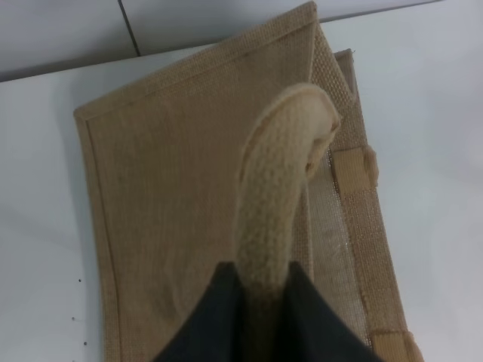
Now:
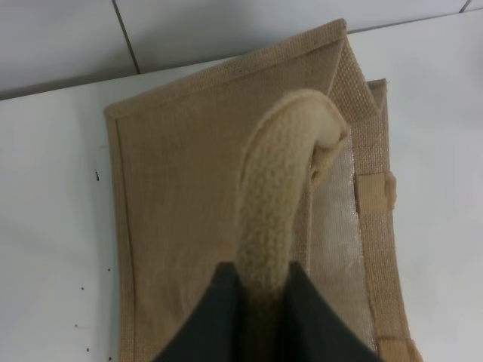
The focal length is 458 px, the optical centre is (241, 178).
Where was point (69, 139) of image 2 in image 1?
[62, 126]
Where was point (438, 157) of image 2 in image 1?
[449, 144]
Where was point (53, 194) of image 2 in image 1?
[47, 183]
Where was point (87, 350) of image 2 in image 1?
[85, 344]
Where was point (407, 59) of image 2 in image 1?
[418, 40]
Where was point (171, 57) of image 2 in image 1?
[169, 38]
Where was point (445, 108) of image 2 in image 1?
[457, 93]
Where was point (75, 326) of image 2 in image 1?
[72, 318]
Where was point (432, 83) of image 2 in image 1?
[443, 65]
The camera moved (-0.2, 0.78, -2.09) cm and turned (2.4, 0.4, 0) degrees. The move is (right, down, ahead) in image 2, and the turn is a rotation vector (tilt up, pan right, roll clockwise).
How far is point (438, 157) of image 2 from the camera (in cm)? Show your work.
Same point in image 1: (449, 144)
Lens distortion: small
Without the rotation = (449, 144) rotated by (-2.4, -0.4, 0) degrees = (445, 163)
Shift in x = 445 - 438 = 7 px, too small to triangulate
Estimated depth ≈ 51.4 cm
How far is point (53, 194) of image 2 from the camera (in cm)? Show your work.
Same point in image 1: (47, 183)
Lens distortion: small
Without the rotation = (47, 183) rotated by (-2.4, -0.4, 0) degrees = (43, 202)
Shift in x = 43 - 53 = -10 px
Pixels from centre = 43 - 241 = -198 px
Depth = (focal length · move right - pixels from centre · move ahead) / shift = (458 · (-0.2) - (-198) · (-2.09)) / (-10) = (-91.6 - 413.82) / (-10) = -505.42 / (-10) = 50.5 cm
